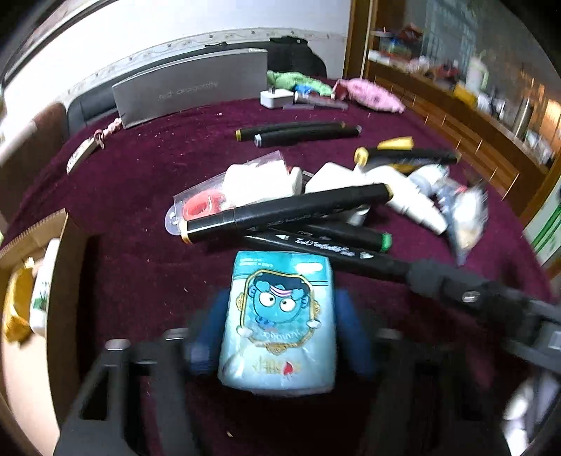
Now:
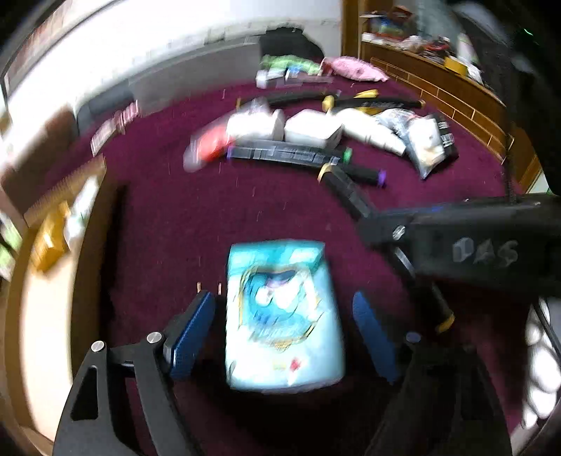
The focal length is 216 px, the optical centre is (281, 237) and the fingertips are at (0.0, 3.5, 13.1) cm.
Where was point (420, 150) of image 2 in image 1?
[462, 233]
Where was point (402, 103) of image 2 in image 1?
[440, 159]
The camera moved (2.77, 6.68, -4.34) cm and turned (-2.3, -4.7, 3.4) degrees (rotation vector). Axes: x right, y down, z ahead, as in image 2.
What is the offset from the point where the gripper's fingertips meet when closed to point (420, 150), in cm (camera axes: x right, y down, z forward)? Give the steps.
Same point in image 1: (462, 233)
Lens distortion: too large to triangulate
Estimated depth ≈ 16.8 cm
Right of the camera ≈ 13.8 cm
Down from the camera ≈ -8.6 cm
Offset = (right, down, depth) - fingertips = (13.8, -8.6, 16.8) - (0.0, 3.5, 13.1) = (13.8, -12.1, 3.7) cm
If I closed now, would that point be between the fingertips? no
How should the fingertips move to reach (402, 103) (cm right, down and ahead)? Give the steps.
Same point in image 1: (440, 159)
Lens distortion: too large to triangulate
Estimated depth ≈ 20.3 cm
Right of the camera ≈ 15.4 cm
Down from the camera ≈ -17.0 cm
Offset = (right, down, depth) - fingertips = (15.4, -17.0, 20.3) - (0.0, 3.5, 13.1) = (15.4, -20.5, 7.2) cm
If I closed now, would that point be between the fingertips? no
